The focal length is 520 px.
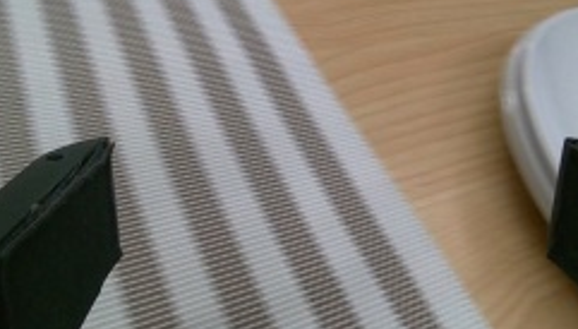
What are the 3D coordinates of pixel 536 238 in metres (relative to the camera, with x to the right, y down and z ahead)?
(0.084, 0.025, 0.178)

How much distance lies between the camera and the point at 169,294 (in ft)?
0.44

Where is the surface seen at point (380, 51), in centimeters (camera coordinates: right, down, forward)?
(3.9, -4.9, 22.1)

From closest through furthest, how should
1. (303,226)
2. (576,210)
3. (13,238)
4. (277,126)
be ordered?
(13,238)
(576,210)
(303,226)
(277,126)

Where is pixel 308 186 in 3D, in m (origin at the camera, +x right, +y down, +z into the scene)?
(0.006, 0.007, 0.166)

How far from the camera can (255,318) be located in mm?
136

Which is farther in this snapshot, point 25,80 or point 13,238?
point 25,80

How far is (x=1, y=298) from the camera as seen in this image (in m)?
0.06

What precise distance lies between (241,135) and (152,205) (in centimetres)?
3.9

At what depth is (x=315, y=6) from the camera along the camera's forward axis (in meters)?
0.23

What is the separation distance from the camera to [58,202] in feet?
0.24

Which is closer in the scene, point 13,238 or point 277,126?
point 13,238

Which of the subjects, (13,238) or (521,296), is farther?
(521,296)

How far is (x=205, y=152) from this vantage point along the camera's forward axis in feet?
0.54

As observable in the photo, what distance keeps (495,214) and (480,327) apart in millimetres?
44

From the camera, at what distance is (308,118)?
0.18 meters

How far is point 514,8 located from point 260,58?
0.545 ft

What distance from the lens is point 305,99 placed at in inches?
7.49

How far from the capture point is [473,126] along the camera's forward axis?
20.7 cm

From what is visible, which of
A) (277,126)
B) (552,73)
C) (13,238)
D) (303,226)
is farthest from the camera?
(552,73)

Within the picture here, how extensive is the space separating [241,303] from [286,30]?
0.12m

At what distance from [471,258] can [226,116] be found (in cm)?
9.1

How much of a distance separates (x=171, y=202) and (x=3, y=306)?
8.8 centimetres
